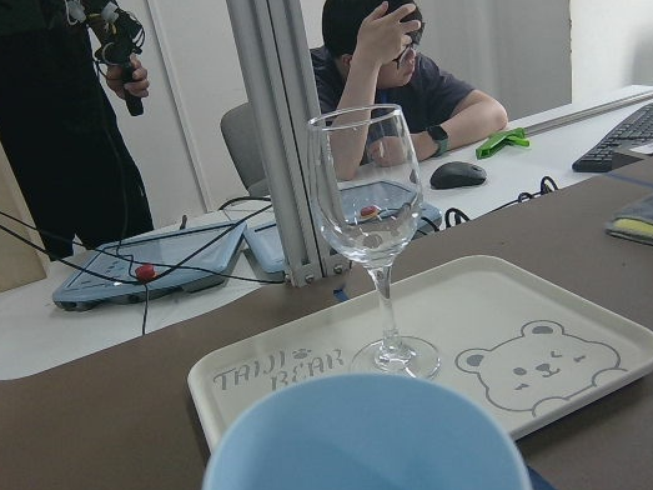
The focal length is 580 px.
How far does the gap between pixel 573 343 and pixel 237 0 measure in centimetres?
39.4

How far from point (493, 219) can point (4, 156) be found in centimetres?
87.5

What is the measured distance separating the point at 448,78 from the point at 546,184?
727 millimetres

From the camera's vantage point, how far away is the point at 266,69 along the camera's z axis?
53.1 cm

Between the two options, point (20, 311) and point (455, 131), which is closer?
point (20, 311)

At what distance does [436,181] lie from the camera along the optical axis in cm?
112.5

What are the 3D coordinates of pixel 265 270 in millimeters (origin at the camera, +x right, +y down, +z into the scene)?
(-92, 39, 872)

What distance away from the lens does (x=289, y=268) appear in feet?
1.98

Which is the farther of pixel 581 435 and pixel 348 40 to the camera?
pixel 348 40

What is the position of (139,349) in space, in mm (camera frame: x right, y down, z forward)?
(-180, 100, 557)

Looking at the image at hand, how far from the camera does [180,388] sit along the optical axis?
48.3 centimetres

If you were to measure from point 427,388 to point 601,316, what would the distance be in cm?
29.2

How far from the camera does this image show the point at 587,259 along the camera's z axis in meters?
0.55

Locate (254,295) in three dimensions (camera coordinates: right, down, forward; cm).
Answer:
(-7.6, 5.3, 60.7)

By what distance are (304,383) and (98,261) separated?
910 mm

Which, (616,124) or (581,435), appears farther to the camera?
(616,124)

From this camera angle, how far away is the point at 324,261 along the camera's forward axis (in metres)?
0.60

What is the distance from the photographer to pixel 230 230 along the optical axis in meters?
1.04

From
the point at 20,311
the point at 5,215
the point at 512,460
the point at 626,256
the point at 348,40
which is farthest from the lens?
the point at 348,40

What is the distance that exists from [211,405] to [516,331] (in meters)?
0.24

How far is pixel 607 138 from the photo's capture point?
1158 millimetres

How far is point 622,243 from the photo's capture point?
0.57 metres

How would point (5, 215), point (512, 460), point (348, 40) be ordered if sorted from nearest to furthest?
point (512, 460)
point (5, 215)
point (348, 40)
